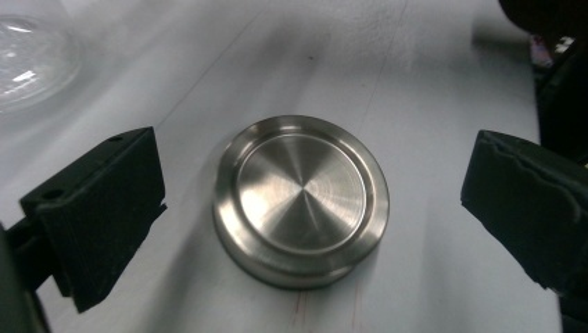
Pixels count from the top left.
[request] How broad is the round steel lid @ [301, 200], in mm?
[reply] 68 mm.
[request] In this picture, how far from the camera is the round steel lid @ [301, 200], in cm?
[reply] 11.8 cm.
